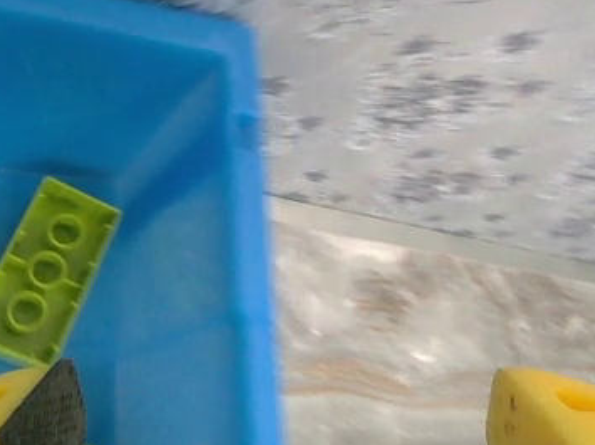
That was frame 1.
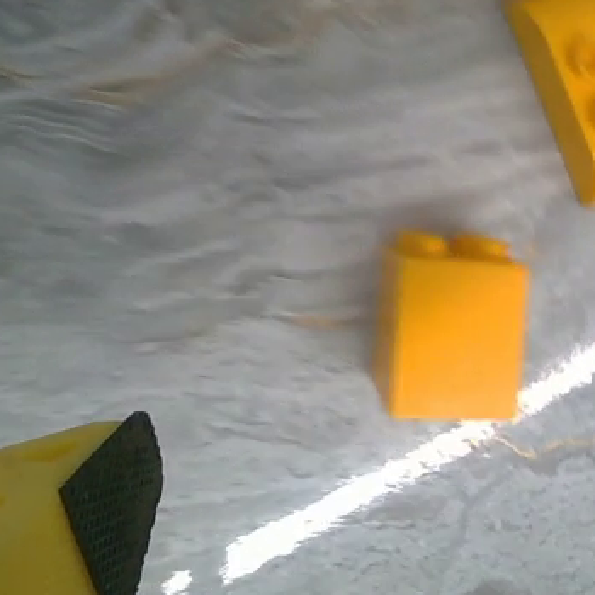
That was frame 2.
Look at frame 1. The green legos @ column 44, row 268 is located 0.17 m from the end effector's fingertips.
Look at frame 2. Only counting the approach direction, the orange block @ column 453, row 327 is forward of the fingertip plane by 0.06 m.
